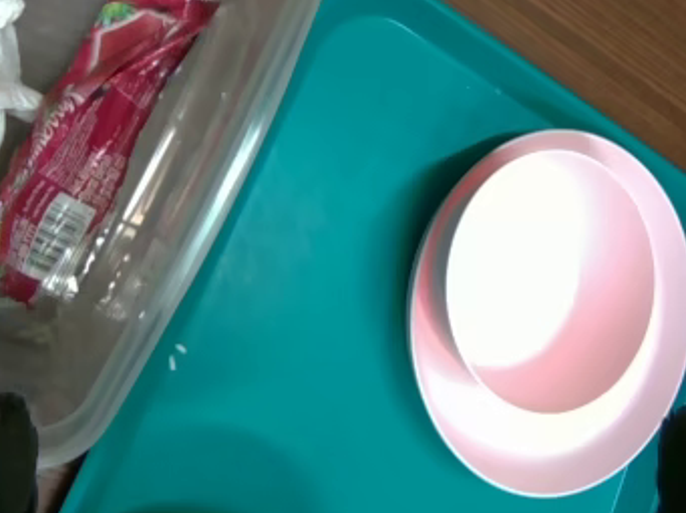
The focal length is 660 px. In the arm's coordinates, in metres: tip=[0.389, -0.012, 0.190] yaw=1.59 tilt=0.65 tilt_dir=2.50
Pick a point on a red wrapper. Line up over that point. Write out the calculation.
Red wrapper: pixel (63, 178)
Spot straight below the gripper: (152, 296)
Error right in the picture ≈ -0.035 m
Error up in the picture ≈ 0.047 m
Picture right, in the arm's axes = (cos(yaw), sin(yaw)) = (cos(1.59), sin(1.59)) = (-0.019, 1.000)
Picture up, in the arm's axes = (-sin(yaw), cos(yaw)) = (-1.000, -0.019)
Move = error right · picture right + error up · picture up = -0.035 · (-0.019, 1.000) + 0.047 · (-1.000, -0.019) = (-0.046, -0.036) m
Goal = tip + move = (0.389, -0.012) + (-0.046, -0.036) = (0.343, -0.048) m
Length of the move = √((-0.046)² + (-0.036)²) = 0.058 m
Lined up to begin with (within 0.02 m)? 0.058 ≥ 0.02, so no
